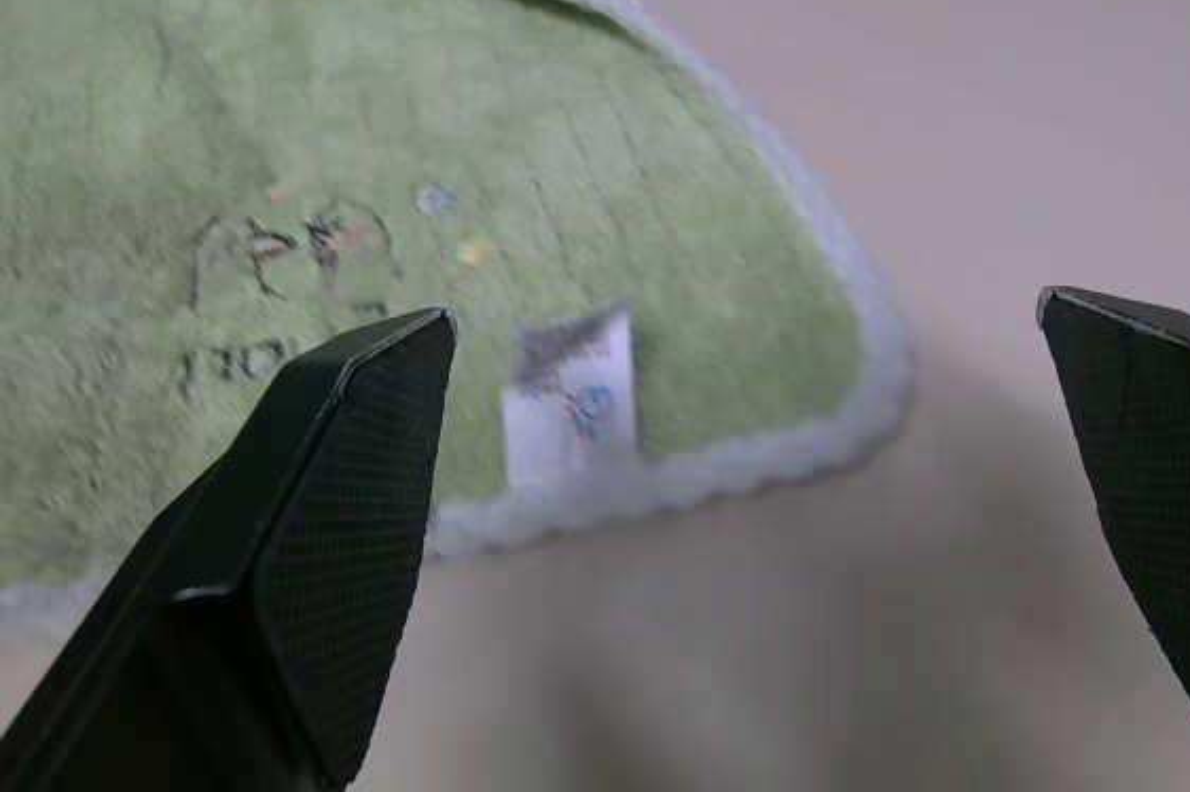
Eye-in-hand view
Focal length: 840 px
* **the small white tag near (x=572, y=394) grip opening (cm):** 2.4
* **the small white tag near (x=572, y=394) depth value (cm):** 15.2
